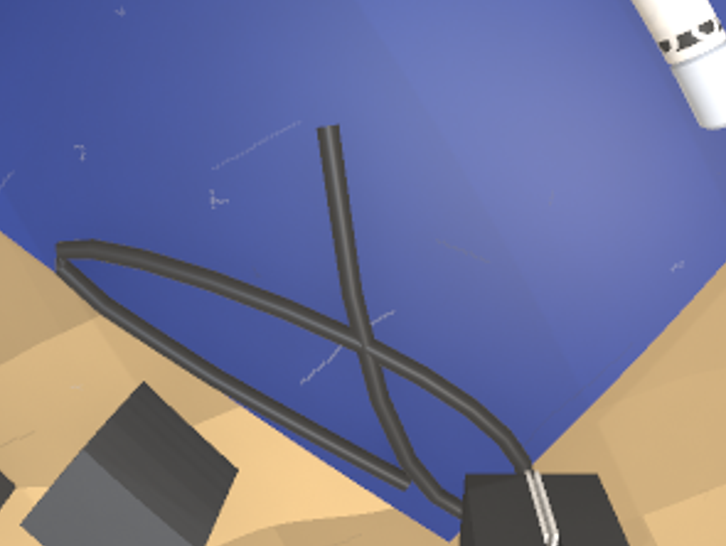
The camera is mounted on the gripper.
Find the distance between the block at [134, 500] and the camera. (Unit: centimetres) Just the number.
10.4

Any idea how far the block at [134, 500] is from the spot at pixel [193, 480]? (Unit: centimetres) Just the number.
1.8

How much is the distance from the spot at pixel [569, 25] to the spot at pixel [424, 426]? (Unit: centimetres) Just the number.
8.7

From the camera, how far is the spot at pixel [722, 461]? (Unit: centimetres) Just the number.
12.6

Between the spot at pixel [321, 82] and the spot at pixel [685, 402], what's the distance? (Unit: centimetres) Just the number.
10.4

